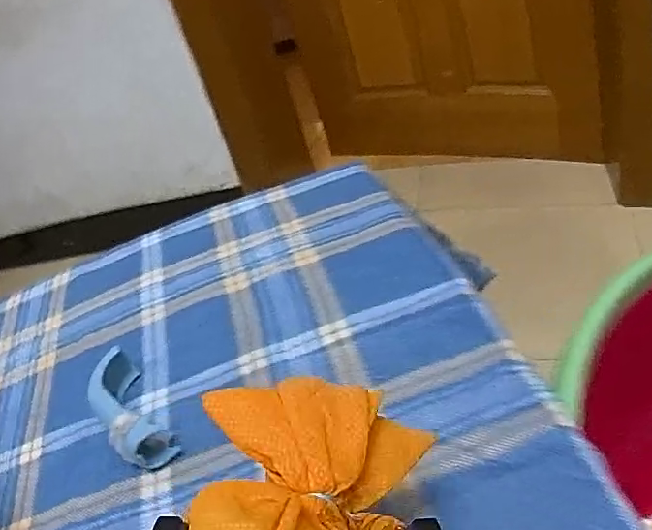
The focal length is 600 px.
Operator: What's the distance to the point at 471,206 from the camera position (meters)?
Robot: 1.363m
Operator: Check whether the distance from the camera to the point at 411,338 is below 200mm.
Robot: no
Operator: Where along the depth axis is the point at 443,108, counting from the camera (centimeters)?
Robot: 150.5cm
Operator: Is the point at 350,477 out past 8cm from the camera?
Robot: yes
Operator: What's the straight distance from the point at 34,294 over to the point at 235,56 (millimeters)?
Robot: 1028mm
